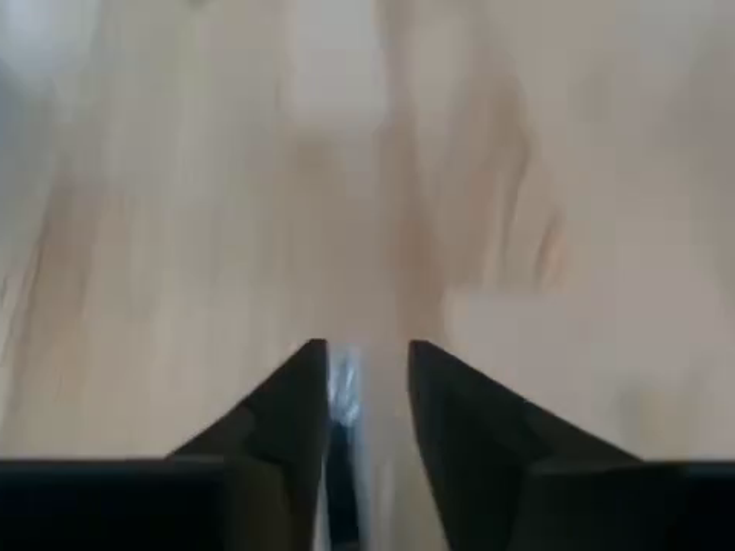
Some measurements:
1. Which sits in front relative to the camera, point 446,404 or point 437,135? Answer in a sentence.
Point 446,404 sits closer.
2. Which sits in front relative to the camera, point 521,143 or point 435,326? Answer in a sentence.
Point 435,326 sits closer.
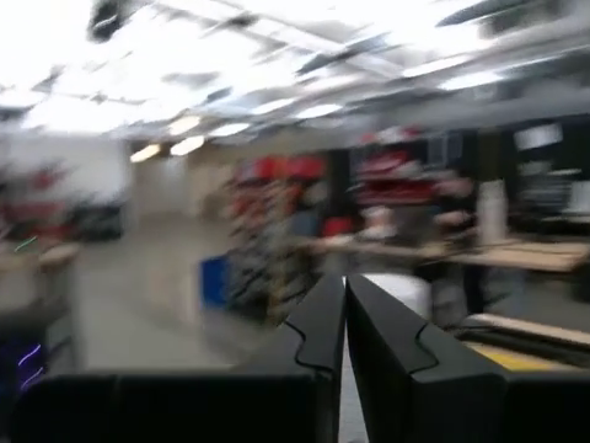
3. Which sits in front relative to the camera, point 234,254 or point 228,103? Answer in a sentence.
Point 234,254 sits closer.
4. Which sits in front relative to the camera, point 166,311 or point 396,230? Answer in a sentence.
Point 396,230 sits closer.
